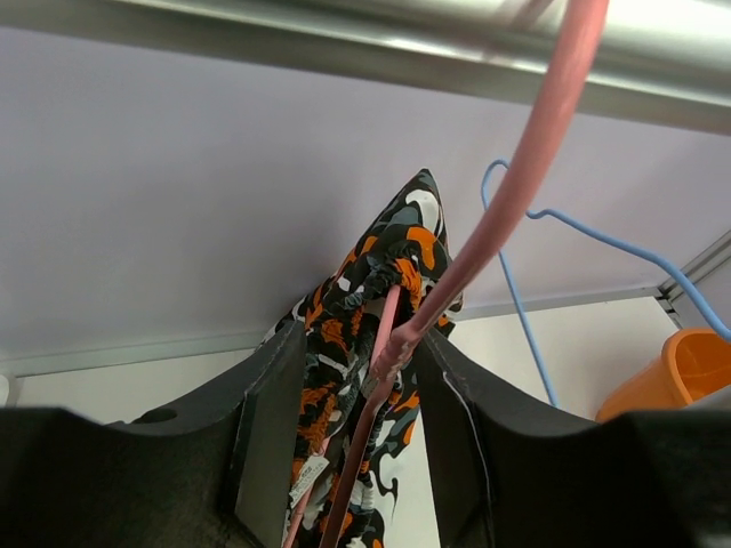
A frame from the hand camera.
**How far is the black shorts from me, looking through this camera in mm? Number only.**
178

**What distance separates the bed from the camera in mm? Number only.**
Bed not visible

